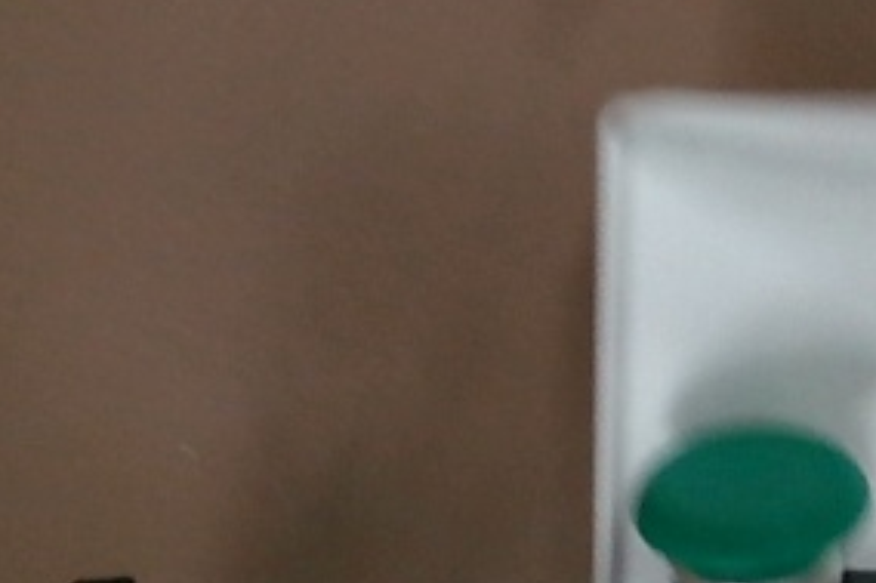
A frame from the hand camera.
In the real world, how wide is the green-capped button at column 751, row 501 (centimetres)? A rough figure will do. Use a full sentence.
In reality, the green-capped button at column 751, row 501 is 4 cm wide.
